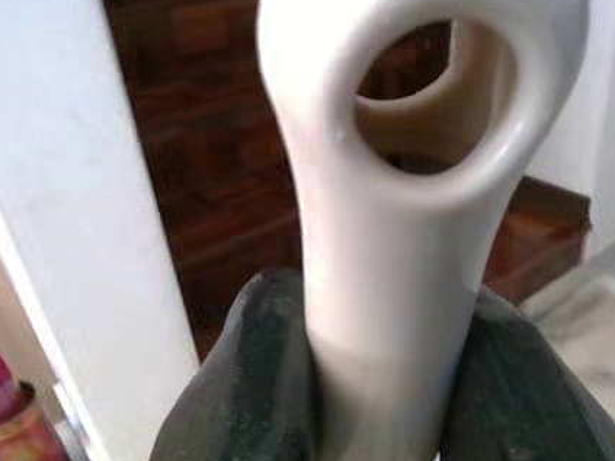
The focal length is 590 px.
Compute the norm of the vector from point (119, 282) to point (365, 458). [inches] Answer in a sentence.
Between point (119, 282) and point (365, 458), the distance is 24.1 inches.
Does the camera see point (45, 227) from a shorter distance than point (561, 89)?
no
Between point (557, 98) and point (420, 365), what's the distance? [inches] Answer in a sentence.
Taking depth into account, point (557, 98) and point (420, 365) are 1.3 inches apart.
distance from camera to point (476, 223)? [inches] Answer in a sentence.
The camera sees point (476, 223) at a depth of 2.4 inches.
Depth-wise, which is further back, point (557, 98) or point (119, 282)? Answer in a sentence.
Comparing point (557, 98) with point (119, 282), the object at greater depth is point (119, 282).
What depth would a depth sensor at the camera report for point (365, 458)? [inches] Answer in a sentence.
Point (365, 458) sits 3.1 inches from the camera.
